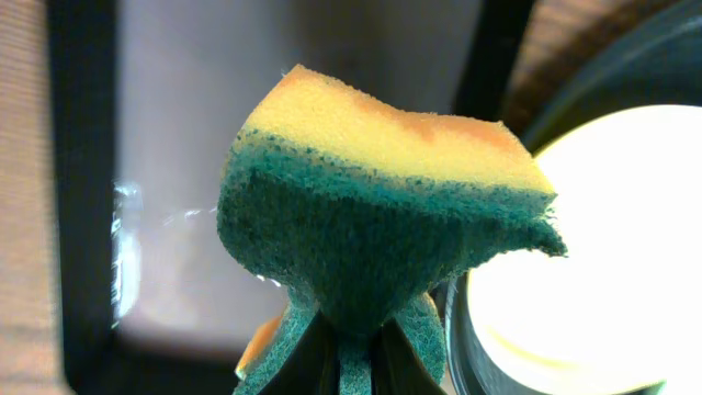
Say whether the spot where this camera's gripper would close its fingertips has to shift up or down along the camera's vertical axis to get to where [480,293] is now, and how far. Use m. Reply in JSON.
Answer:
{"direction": "down", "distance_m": 0.027}

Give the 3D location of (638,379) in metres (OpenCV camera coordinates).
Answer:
(0.207, 0.131, 0.255)

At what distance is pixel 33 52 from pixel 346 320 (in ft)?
0.689

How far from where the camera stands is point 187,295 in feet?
0.726

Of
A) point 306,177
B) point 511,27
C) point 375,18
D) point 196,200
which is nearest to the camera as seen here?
point 306,177

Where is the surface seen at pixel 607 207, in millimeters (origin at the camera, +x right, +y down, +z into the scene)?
(154, 6, 215)

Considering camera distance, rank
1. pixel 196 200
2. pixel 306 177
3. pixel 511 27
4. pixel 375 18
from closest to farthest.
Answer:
pixel 306 177
pixel 511 27
pixel 375 18
pixel 196 200

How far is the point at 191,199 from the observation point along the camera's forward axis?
0.202 metres

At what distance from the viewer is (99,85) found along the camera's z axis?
16.7 centimetres

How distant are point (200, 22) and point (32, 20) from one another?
0.262 ft

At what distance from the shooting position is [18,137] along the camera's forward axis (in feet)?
0.616

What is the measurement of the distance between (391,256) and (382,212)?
0.41 inches

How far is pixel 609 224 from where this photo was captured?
0.219 m

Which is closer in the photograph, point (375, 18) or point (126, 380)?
point (375, 18)

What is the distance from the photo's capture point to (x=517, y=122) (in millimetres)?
200

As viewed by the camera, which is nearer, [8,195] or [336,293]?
[336,293]

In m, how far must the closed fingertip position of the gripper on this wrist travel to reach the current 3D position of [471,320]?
0.168

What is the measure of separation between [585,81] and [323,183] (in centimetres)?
19.1

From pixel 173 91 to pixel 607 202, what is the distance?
25.5 centimetres

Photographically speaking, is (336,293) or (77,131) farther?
(77,131)

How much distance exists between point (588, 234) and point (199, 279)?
0.797 feet

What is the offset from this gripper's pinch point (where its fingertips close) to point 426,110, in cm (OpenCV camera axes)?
(4.0, -8.1, 9.8)

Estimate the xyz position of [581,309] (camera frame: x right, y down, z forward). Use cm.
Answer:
(15.4, 7.5, 23.8)

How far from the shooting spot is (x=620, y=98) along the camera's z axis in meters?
0.196

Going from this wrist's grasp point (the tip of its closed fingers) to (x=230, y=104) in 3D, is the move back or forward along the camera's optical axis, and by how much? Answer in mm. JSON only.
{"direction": "forward", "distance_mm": 92}

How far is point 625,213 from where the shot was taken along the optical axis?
217mm

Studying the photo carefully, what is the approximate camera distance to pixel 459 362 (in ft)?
0.786
